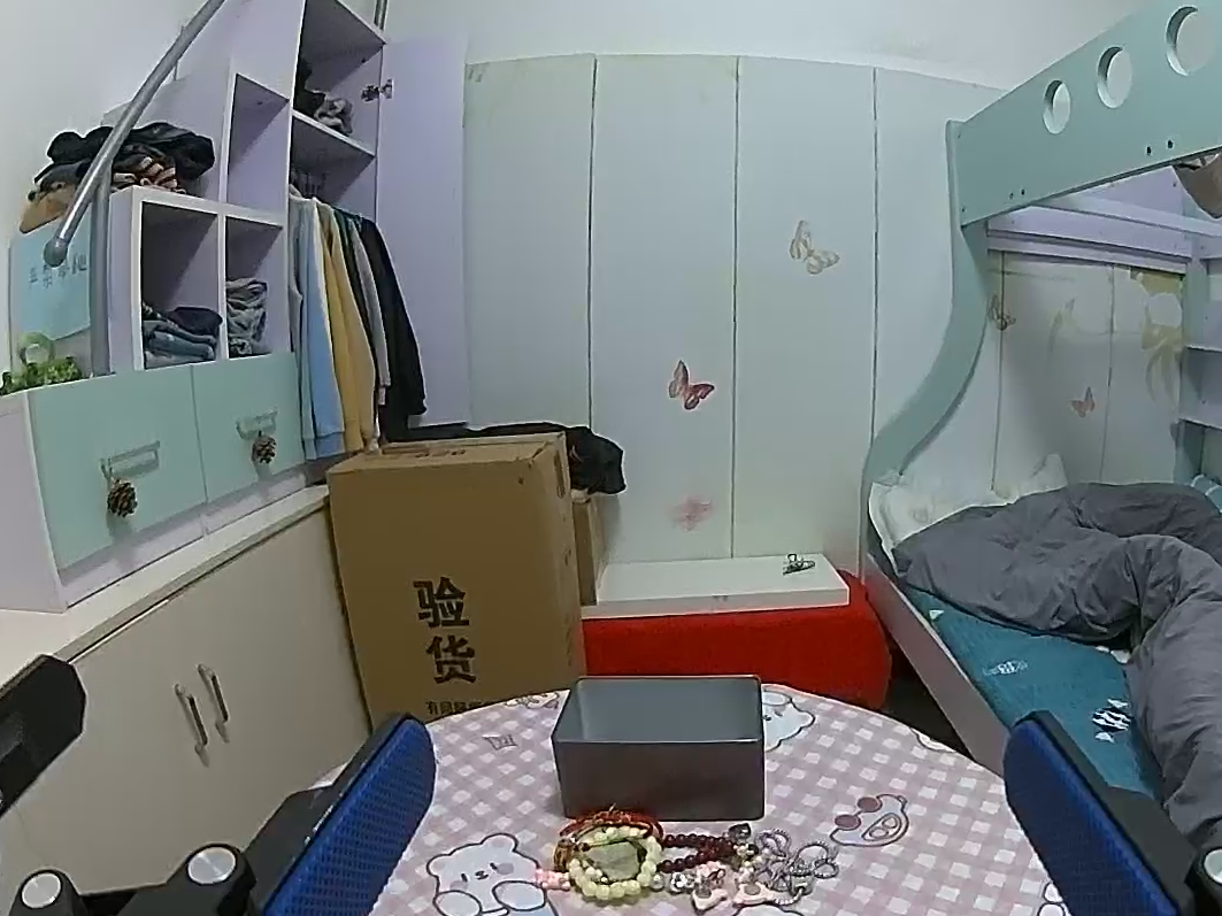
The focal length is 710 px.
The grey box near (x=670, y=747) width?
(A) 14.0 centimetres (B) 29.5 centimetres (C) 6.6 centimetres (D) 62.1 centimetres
A
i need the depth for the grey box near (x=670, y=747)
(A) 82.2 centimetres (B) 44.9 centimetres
B
